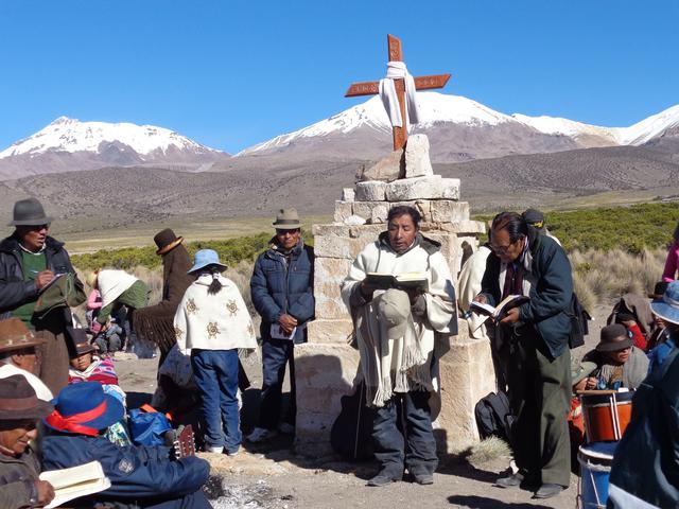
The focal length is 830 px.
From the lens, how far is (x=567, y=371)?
17.5ft

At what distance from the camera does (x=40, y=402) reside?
348 cm

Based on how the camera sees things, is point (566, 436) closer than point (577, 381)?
Yes

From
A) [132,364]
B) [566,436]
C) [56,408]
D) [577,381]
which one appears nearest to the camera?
[56,408]

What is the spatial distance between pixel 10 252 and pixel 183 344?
60.9 inches

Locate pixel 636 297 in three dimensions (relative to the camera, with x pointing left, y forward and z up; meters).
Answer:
(-2.74, 7.66, -0.40)

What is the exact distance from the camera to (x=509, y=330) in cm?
539

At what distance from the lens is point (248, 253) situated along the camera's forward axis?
2492cm

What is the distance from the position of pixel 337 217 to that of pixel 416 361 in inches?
78.8

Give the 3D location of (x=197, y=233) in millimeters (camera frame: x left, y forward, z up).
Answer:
(9372, 54875, 1369)

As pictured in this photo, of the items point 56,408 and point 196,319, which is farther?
point 196,319

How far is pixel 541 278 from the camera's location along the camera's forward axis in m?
5.26

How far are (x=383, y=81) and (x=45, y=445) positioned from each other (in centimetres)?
467

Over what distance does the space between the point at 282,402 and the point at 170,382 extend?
4.55 ft

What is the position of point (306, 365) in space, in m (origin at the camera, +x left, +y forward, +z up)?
(0.29, 7.13, -0.95)

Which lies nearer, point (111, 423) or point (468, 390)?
point (111, 423)

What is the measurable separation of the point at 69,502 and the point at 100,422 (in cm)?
39

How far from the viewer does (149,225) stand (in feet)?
232

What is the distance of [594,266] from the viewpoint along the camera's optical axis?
1723 cm

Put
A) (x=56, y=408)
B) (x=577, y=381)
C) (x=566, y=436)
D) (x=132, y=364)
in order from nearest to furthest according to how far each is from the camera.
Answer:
(x=56, y=408)
(x=566, y=436)
(x=577, y=381)
(x=132, y=364)

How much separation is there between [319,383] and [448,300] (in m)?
1.82

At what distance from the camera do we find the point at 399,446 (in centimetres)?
591

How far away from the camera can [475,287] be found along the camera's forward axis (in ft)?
20.0
